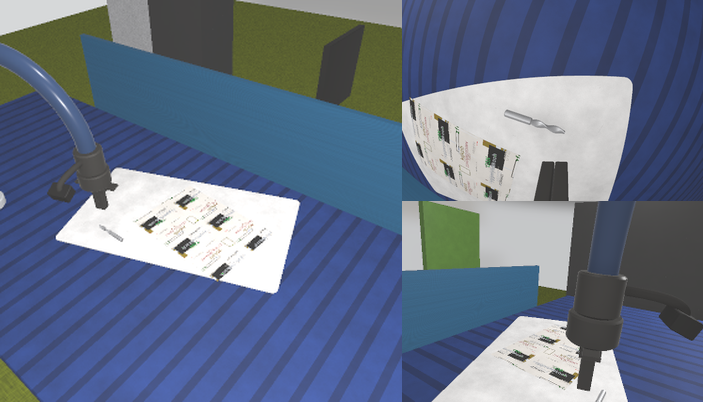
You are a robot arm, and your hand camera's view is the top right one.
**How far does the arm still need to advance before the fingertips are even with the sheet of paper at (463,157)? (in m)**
About 0.063 m along the axis.

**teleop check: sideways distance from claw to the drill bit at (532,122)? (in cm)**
Approximately 3.2 cm to the left.

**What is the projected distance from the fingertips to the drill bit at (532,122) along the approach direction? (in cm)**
Roughly 5.2 cm.

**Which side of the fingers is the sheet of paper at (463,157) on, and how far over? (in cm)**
Estimate: 19.0 cm to the left.

